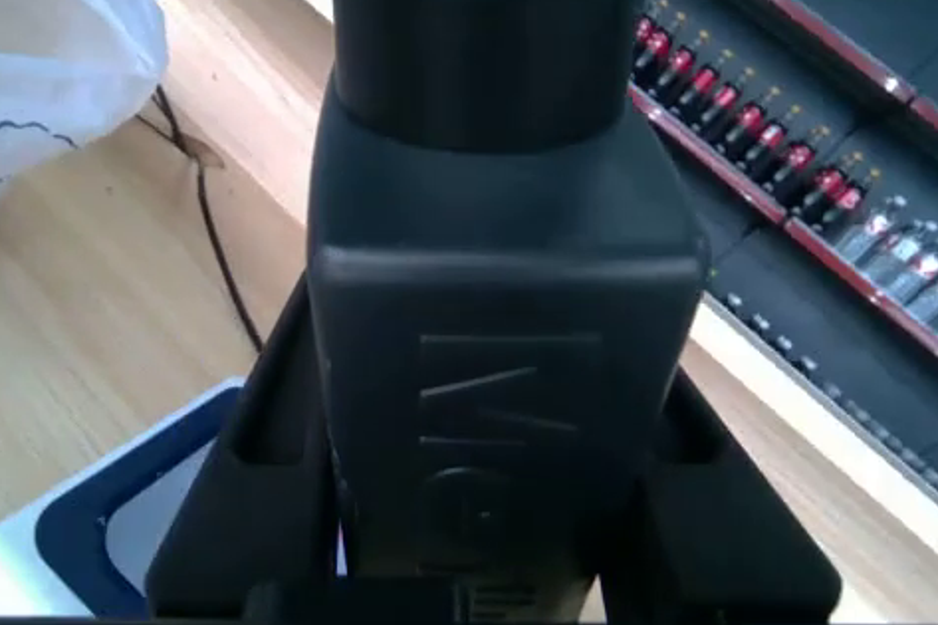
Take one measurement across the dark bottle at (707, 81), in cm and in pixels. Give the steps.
True size ≈ 21.2 cm
Edge pixels: (678, 115), (732, 53)
Apparent size = √((732 - 678)² + (115 - 53)²) = 82 px
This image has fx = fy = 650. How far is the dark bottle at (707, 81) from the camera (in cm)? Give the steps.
Distance from the camera = focal length · true size / apparent size = 650 · 21.2 / 82 = 168.0 cm
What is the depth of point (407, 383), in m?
0.062
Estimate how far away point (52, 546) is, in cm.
15.0
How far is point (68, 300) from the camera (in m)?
0.304
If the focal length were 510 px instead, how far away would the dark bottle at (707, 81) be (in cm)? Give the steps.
Distance from the camera = focal length · true size / apparent size = 510 · 21.2 / 82 = 131.9 cm
